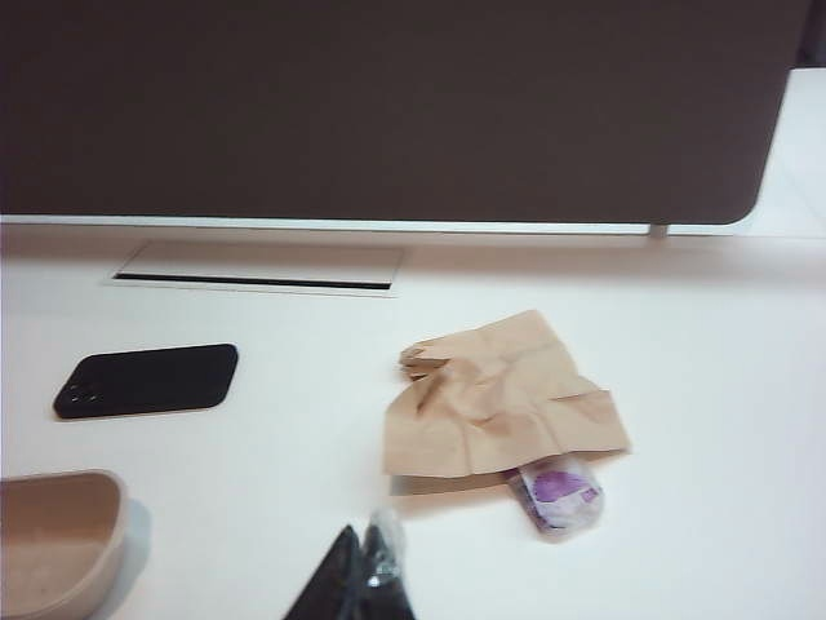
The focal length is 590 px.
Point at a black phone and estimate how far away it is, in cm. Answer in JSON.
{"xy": [187, 377], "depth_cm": 57.9}
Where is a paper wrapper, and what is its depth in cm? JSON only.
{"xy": [497, 401], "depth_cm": 49.5}
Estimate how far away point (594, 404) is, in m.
0.488
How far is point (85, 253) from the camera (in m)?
0.821
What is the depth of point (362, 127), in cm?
69.1
